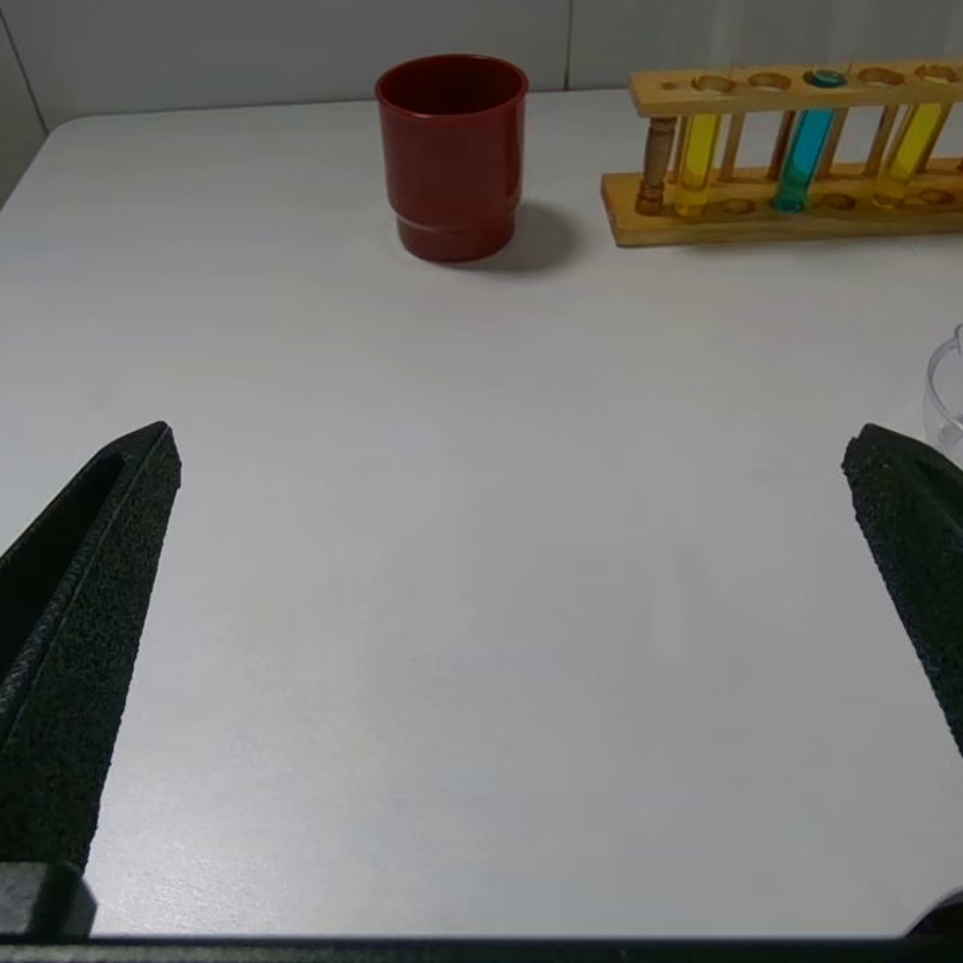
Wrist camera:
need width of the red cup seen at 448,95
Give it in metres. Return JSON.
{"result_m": 0.072}

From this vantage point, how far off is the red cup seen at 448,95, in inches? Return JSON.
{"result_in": 19.4}

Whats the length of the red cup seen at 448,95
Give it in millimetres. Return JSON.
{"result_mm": 115}

